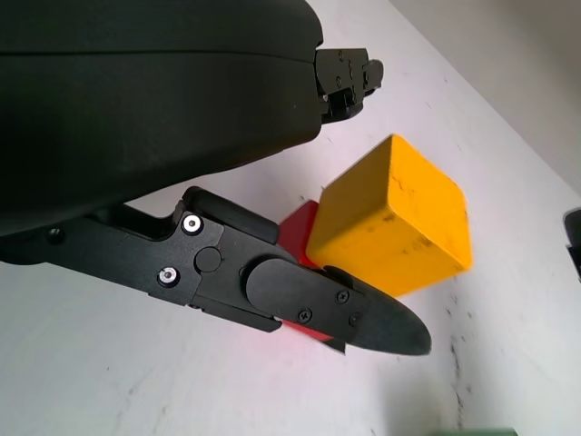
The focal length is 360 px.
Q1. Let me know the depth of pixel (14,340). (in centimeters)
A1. Approximately 12 cm.

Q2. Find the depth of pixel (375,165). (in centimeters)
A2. Approximately 13 cm.

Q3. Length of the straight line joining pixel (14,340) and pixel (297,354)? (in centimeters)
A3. Approximately 12 cm.

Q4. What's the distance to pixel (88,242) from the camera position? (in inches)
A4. Approximately 3 in.

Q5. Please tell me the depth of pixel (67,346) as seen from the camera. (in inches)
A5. Approximately 5 in.

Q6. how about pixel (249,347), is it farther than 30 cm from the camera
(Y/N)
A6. N.

